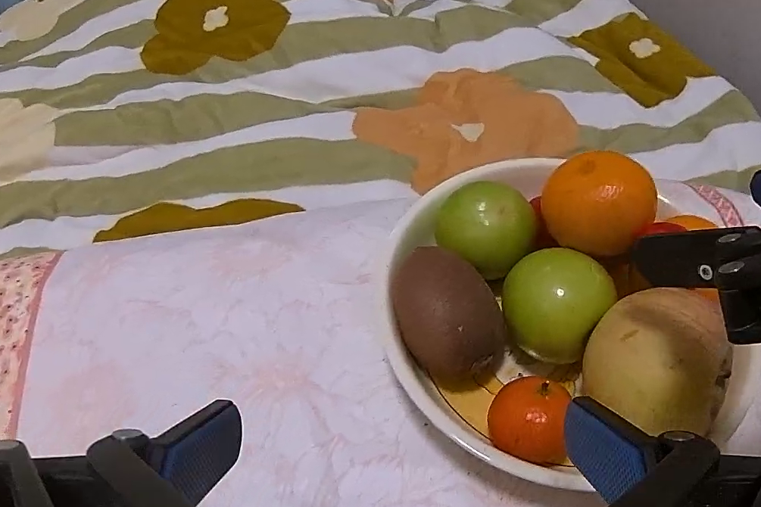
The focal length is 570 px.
A lid slides in horizontally and hides the yellow-red apple only after hiding the kiwi. From which side of the image does it enter: left or right?
=> left
Rotate the picture so its right edge becomes the top. Is the small mandarin at pixel (529, 420) now below or above the yellow-red apple?
=> below
After a left-right mirror of this image, would the small mandarin at pixel (529, 420) sit in the right or left half?
=> left
